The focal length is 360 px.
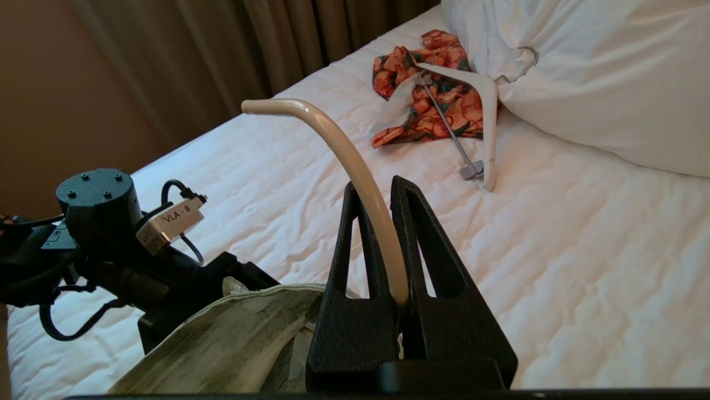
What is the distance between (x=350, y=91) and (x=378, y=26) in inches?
39.22

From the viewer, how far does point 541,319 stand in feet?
1.764

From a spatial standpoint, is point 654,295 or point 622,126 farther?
point 622,126

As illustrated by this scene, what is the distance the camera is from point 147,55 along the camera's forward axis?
1413 millimetres

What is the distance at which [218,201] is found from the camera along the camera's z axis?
0.797 m

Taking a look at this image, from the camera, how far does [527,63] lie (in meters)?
0.747

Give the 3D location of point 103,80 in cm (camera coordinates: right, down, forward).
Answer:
(-97.7, -46.5, 135.0)

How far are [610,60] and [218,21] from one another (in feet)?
4.737

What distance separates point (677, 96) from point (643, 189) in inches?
6.64

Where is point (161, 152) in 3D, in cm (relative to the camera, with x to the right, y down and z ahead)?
(-90.7, -22.7, 163.6)

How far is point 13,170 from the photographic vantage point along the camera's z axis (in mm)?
1321

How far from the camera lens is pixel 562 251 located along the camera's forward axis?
1.993ft

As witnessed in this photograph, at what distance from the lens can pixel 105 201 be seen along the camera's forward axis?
0.311 meters

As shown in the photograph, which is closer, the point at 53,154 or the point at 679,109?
the point at 679,109

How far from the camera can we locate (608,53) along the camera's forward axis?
63.9cm

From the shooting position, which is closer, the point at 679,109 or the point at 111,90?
the point at 679,109

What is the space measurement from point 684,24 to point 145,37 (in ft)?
5.273
